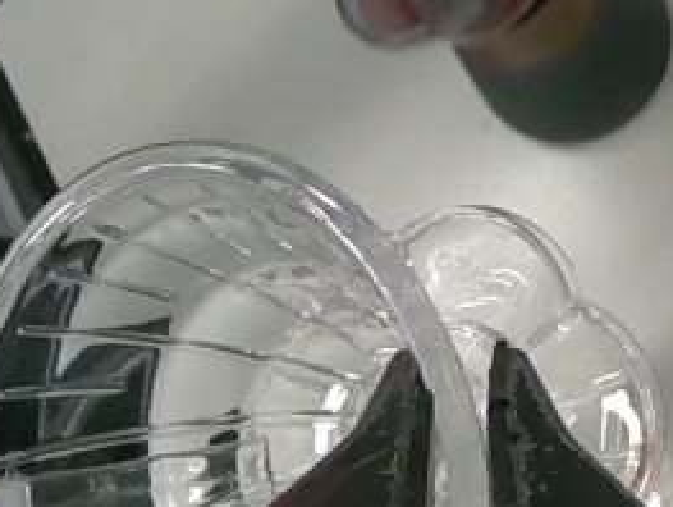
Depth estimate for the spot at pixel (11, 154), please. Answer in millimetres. The camera is 637 millimetres from the spot at pixel (11, 154).
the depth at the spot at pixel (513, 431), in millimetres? 106 millimetres.
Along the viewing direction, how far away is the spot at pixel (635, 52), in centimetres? I'd say 39.5 centimetres.
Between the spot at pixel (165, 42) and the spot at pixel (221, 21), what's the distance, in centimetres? Somewhere around 3.9 centimetres.
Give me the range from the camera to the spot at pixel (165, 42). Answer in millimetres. About 577 millimetres.
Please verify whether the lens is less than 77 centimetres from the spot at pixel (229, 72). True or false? true
